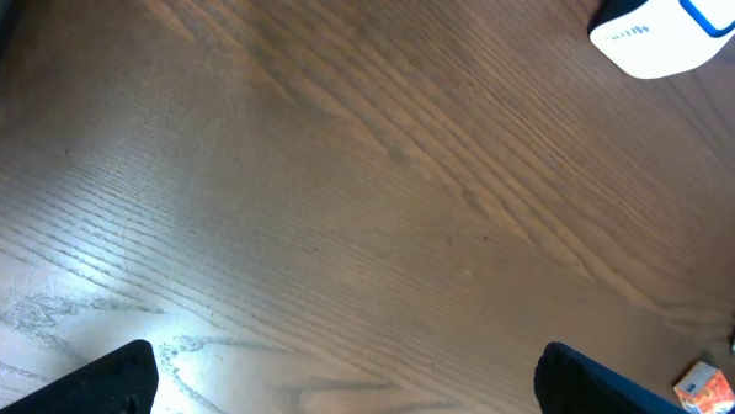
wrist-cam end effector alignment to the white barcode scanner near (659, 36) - right 25.4 centimeters; up 6.7 centimeters
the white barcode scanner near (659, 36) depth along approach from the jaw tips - 28.3 centimeters
